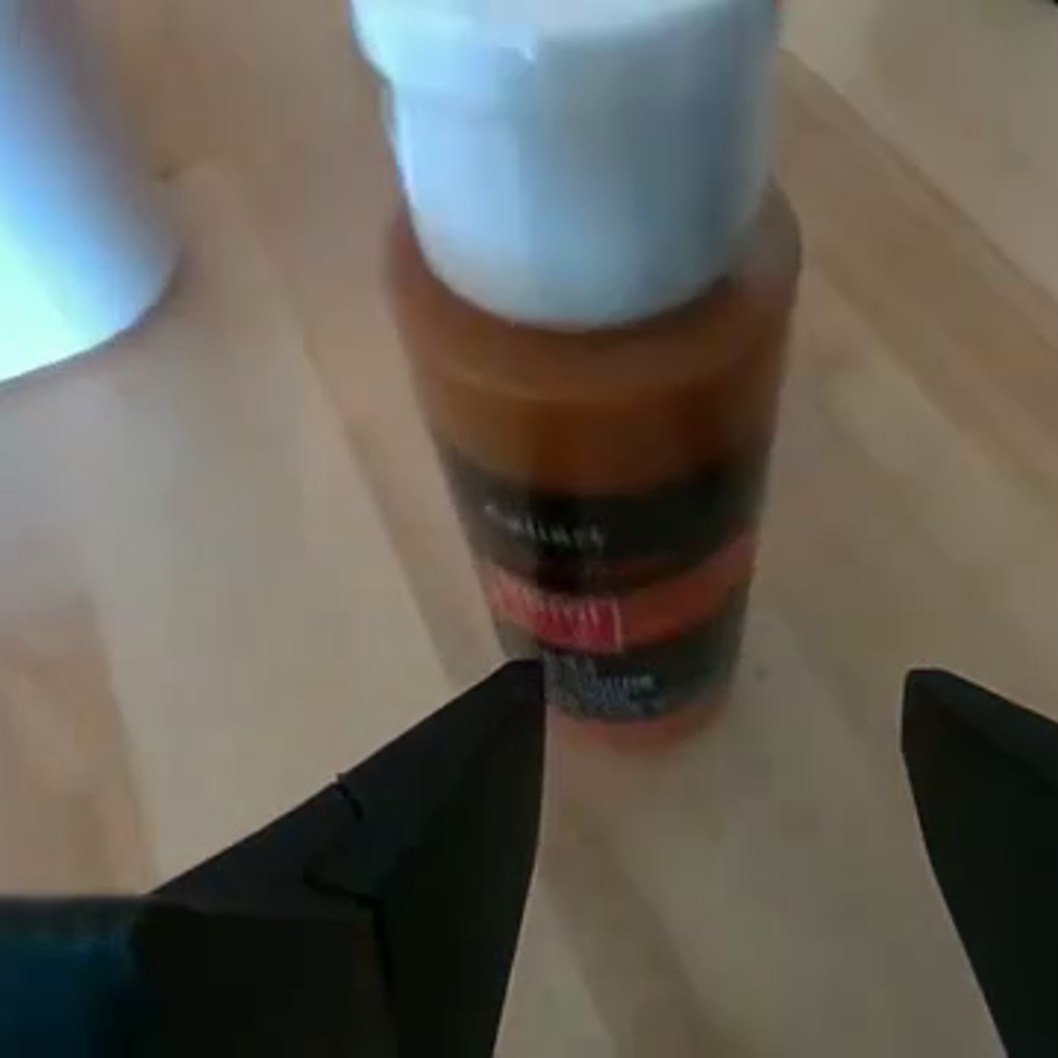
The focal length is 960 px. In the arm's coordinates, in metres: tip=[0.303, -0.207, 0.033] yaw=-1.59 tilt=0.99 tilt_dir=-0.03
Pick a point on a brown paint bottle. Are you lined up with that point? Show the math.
Brown paint bottle: at (589, 442)
Going straight down, the gripper lands at: (728, 703)
Offset right in the picture ≈ -0.015 m
Offset up in the picture ≈ -0.003 m
Picture right, in the arm's axes = (cos(yaw), sin(yaw)) = (cos(-1.59), sin(-1.59)) = (-0.019, -1.000)
Picture up, in the arm's axes = (-sin(yaw), cos(yaw)) = (1.000, -0.019)
Move = offset right · picture right + offset up · picture up = -0.015 · (-0.019, -1.000) + (-0.003) · (1.000, -0.019) = (-0.003, 0.015) m
Goal = tip + move = (0.303, -0.207) + (-0.003, 0.015) = (0.300, -0.192) m
Distance to move = √((-0.003)² + 0.015²) = 0.015 m
Lined up (within 0.02 m)? 0.015 < 0.02, so yes
